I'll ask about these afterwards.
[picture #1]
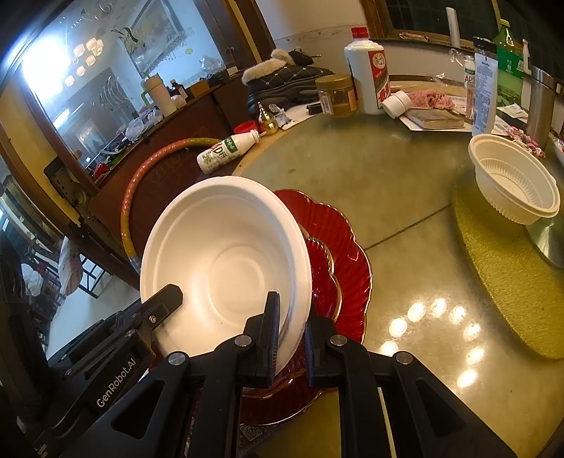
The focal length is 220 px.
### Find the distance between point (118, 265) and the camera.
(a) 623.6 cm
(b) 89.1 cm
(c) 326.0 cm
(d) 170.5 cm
(b)

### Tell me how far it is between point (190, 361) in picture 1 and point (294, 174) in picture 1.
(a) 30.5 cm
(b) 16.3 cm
(a)

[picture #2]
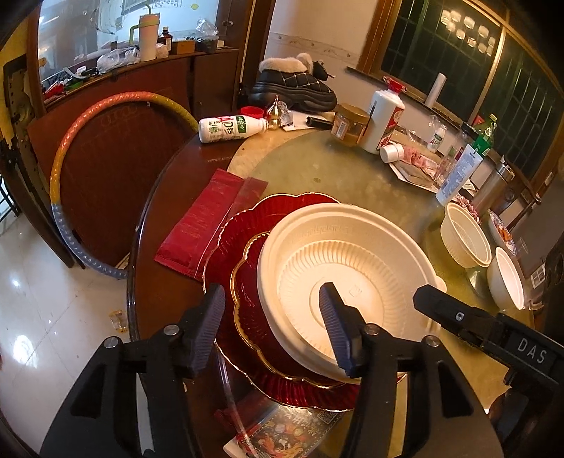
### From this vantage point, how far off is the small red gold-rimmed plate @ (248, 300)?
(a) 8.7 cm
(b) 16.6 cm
(b)

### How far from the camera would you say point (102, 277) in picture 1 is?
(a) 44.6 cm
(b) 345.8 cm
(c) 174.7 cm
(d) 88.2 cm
(c)

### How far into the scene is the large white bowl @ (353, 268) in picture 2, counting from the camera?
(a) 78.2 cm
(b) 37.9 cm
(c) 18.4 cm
(c)

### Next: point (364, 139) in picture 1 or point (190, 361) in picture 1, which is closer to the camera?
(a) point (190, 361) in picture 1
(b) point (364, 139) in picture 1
(a)

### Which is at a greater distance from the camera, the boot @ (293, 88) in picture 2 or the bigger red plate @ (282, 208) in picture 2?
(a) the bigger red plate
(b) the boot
(b)

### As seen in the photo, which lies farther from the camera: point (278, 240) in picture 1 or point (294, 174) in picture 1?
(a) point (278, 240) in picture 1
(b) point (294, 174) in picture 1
(b)

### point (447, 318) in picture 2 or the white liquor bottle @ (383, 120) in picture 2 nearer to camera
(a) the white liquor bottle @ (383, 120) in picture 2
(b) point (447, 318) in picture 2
(b)

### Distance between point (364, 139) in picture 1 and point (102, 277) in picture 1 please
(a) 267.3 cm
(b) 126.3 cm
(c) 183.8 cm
(a)

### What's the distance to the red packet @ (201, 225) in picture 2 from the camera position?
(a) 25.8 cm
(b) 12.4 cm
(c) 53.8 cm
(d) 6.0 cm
(a)

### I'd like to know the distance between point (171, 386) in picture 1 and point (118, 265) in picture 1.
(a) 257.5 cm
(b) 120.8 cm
(b)

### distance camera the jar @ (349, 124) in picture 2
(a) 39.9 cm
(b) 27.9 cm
(a)

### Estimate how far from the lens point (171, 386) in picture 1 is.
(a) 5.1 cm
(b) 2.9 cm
(a)

